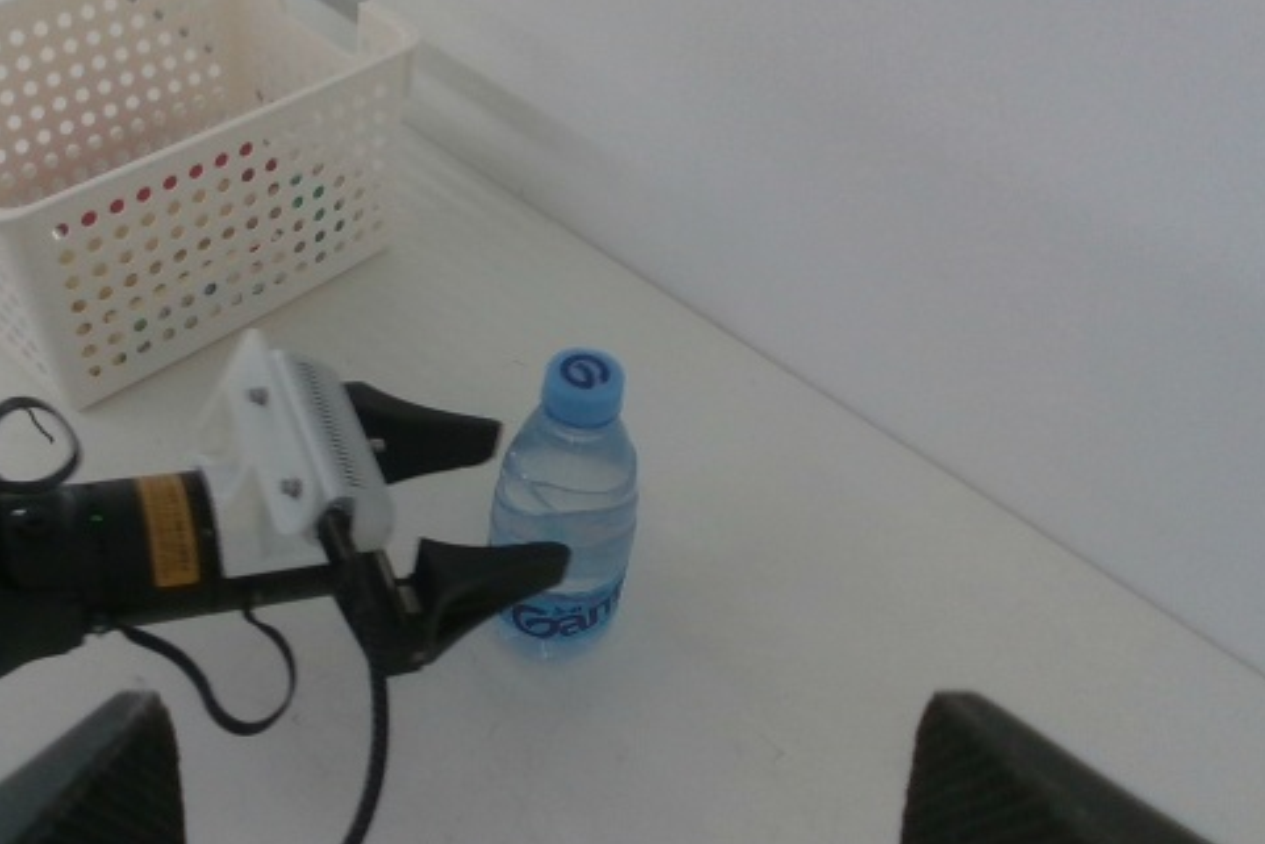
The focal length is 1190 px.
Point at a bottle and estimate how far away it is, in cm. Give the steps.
Pixel: (566, 495)
Endpoints: (495, 504), (635, 504)
Size in the image = 635 - 495 = 140 px
Physical size ≈ 5.8 cm
Distance = focal length × physical size / size in the image = 1190 × 5.8 / 140 = 49.3 cm
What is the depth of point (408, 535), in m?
0.607
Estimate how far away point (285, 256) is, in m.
0.684
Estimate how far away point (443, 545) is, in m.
0.447
